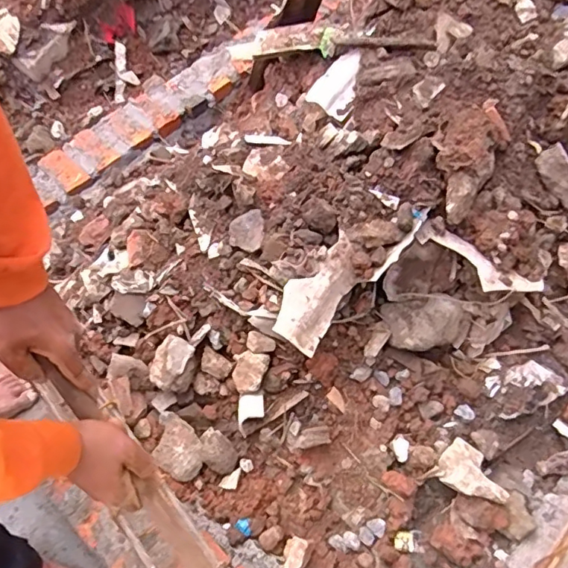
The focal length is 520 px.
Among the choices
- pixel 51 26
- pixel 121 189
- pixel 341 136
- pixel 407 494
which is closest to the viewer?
pixel 407 494

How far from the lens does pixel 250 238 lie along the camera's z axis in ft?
3.149

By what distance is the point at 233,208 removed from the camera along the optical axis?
3.253 ft

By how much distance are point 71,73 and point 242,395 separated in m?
1.202

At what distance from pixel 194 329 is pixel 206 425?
0.194 metres

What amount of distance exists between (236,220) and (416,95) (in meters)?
0.429

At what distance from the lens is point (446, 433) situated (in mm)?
1008

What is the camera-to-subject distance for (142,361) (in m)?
1.053

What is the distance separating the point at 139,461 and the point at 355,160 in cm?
71.5

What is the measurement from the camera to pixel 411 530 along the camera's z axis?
0.967 meters

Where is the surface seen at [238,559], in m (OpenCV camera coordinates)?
(-0.080, 0.491, 0.898)

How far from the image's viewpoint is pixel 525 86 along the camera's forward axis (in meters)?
0.992

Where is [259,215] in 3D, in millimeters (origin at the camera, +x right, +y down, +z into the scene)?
(-47, -125, 971)

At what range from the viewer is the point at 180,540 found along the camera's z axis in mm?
554

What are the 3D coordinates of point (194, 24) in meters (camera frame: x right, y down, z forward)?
(-0.301, -0.869, 1.800)

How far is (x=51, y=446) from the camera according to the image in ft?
1.486

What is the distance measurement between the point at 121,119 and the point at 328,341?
945mm

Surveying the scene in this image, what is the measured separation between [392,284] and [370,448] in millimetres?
317

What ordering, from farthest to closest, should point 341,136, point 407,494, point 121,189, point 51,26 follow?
1. point 51,26
2. point 121,189
3. point 341,136
4. point 407,494

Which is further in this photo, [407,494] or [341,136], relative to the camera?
[341,136]

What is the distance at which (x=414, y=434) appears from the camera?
1.001 m

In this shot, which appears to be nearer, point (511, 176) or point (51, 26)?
point (511, 176)

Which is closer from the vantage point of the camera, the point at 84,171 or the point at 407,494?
the point at 407,494
